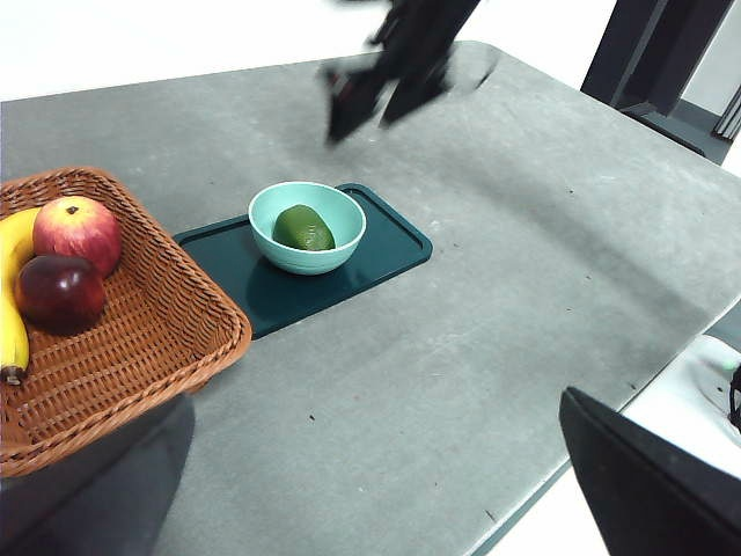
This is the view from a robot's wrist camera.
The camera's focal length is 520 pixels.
Estimate the camera's range to the banana seen at (x=7, y=290). Give it in inches. Just the number.
Answer: 16.6
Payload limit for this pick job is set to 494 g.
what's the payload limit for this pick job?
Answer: The payload limit is 494 g.
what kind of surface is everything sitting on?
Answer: a grey tabletop
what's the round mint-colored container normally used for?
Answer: holding or serving food
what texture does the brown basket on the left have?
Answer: woven wicker
